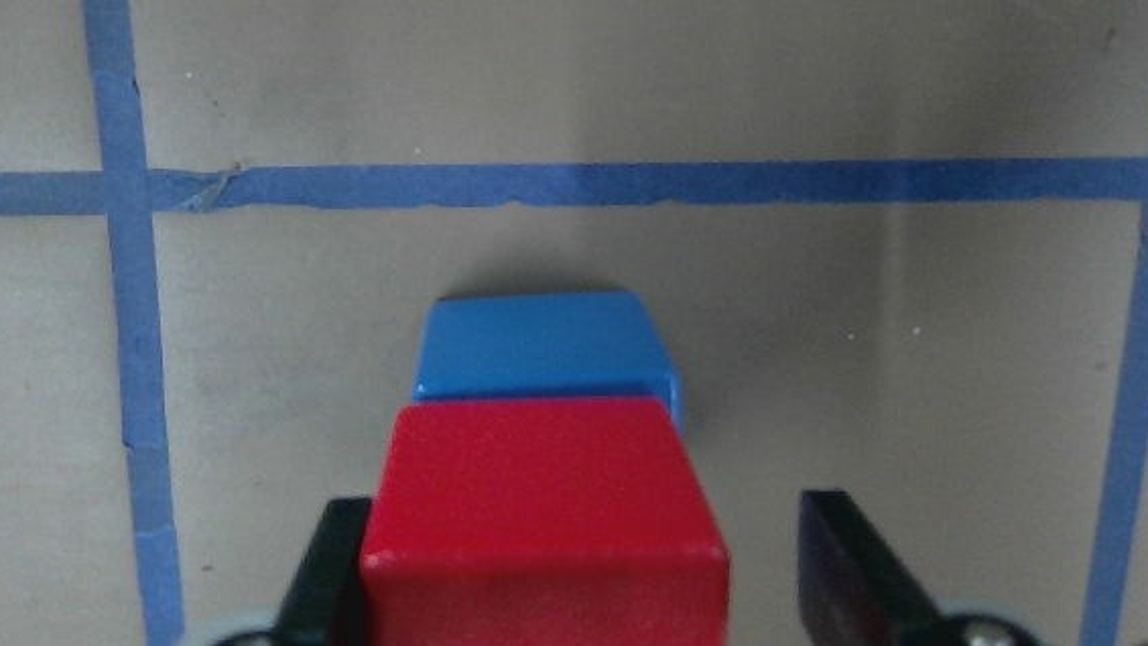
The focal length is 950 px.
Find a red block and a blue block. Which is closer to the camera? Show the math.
Red block: pixel (543, 549), depth ≈ 13.0 cm
Blue block: pixel (557, 346), depth ≈ 18.8 cm
Compare the depths: 13.0 < 18.8
Closer to the camera: red block
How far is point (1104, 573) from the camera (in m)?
0.238
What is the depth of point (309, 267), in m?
0.216
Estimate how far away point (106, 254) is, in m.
0.215
